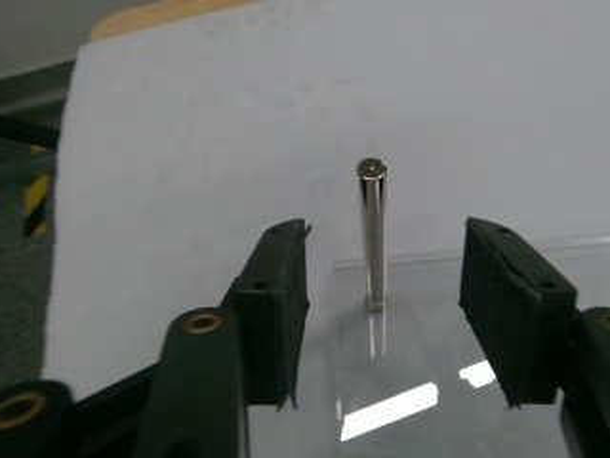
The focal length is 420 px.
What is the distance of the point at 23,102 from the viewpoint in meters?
1.246

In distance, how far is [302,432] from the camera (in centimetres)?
12.4

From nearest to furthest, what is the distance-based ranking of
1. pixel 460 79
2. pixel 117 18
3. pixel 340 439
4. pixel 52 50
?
pixel 340 439 → pixel 460 79 → pixel 117 18 → pixel 52 50

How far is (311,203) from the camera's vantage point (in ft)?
0.554

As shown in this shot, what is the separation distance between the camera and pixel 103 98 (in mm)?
228

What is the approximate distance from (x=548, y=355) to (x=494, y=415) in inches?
2.44

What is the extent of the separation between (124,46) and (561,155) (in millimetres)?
241

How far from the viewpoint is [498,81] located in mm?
191

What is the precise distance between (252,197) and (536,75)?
147 millimetres

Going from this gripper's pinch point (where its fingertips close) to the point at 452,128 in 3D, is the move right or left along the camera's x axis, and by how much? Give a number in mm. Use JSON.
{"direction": "right", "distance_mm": 46}

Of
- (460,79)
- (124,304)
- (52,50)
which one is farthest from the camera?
(52,50)

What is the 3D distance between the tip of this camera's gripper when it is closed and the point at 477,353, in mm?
49

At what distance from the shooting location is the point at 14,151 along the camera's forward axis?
45.43 inches

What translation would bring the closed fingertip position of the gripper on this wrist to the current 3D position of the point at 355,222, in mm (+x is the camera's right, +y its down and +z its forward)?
(0, -10, 49)

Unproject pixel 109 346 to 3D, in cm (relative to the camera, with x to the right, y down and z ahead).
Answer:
(-6.7, 4.1, 15.0)

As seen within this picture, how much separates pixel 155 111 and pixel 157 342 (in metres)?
0.122

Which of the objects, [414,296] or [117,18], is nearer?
[414,296]

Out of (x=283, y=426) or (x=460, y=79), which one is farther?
(x=460, y=79)

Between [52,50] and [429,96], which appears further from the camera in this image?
[52,50]

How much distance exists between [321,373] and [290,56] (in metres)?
0.167

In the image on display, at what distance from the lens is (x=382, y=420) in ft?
0.398

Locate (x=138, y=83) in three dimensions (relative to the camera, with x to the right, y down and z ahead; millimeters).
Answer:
(-89, -78, 231)

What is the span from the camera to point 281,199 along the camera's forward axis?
0.173 metres

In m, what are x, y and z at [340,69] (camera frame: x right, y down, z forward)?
(0.018, -0.082, 0.212)

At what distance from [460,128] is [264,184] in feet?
0.295

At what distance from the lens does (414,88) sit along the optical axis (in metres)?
0.197

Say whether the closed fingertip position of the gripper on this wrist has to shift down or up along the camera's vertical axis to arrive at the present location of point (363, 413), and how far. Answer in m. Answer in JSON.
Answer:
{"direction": "down", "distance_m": 0.048}
